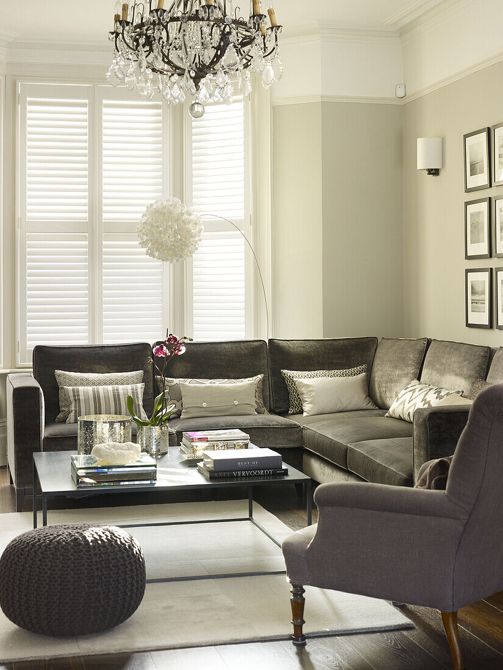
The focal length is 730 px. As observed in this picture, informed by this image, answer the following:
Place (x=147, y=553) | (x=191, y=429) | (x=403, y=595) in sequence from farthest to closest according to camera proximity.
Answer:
1. (x=191, y=429)
2. (x=147, y=553)
3. (x=403, y=595)

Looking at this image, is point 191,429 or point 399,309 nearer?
point 191,429

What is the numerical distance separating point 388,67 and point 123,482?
3.81 m

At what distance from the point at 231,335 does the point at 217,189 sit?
1093mm

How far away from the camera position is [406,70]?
17.4 feet

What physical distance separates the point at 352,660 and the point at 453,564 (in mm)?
443

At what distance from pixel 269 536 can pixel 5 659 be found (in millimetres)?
1329

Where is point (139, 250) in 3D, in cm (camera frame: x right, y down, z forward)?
(-83, -63, 543)

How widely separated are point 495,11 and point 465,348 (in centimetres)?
196

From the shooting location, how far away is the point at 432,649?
2350 millimetres

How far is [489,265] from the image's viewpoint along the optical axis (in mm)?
4410

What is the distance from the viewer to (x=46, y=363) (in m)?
4.65

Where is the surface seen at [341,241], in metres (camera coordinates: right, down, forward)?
(0.65, -0.68, 5.31)

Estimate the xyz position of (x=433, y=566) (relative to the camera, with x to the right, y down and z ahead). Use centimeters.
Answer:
(55, 69, 220)

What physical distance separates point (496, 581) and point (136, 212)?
3.90 m

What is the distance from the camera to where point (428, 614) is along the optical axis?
2635 mm

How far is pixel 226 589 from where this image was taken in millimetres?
2861

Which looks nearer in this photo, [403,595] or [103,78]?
[403,595]

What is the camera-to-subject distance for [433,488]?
230cm

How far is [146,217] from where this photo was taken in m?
4.92

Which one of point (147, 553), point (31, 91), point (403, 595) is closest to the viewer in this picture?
point (403, 595)

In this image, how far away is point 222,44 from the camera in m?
2.94

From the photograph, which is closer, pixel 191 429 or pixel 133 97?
pixel 191 429
